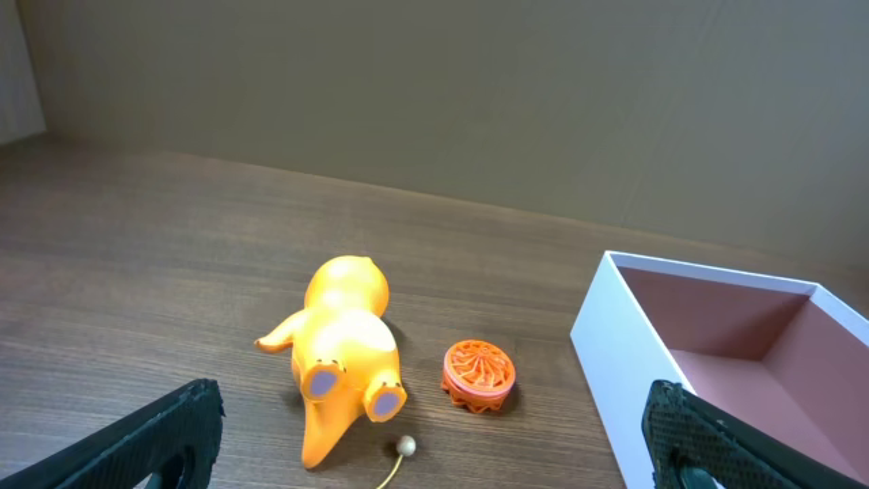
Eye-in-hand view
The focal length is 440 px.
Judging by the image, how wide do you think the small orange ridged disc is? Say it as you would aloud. Five centimetres
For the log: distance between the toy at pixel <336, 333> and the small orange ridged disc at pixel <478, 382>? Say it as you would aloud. Eleven centimetres
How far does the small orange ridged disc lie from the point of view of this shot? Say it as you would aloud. Thirty centimetres
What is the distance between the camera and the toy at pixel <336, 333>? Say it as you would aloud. Twenty-five centimetres
